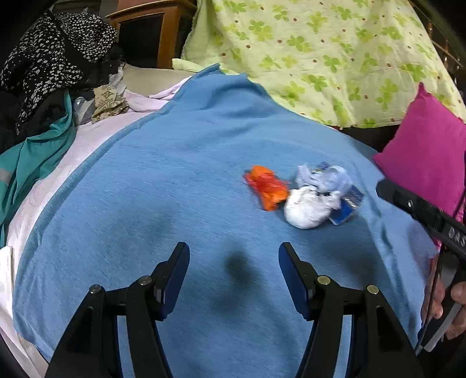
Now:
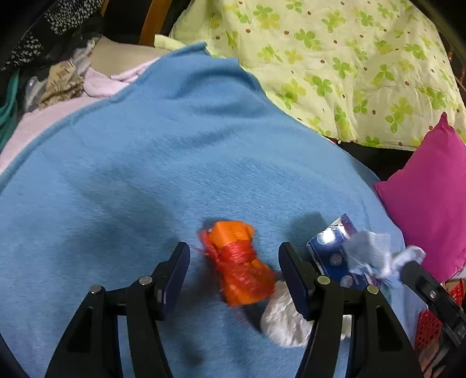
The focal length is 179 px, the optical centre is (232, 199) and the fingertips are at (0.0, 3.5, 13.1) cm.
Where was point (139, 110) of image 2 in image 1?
[183, 118]
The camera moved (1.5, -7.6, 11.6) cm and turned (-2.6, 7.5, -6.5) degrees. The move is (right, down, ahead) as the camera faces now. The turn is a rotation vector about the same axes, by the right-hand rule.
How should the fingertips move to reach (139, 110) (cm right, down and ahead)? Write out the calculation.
Same point in image 1: (183, 118)
Lens distortion: too large to triangulate
Estimated depth ≈ 23.1 cm
Right of the camera ≈ -14.9 cm
Down from the camera ≈ -14.3 cm
From the fingertips = (right, down, depth) − fingertips = (-14.9, -14.3, 23.1) − (0.0, 3.5, 13.1) = (-14.9, -17.8, 10.0) cm
Between the fingers? no
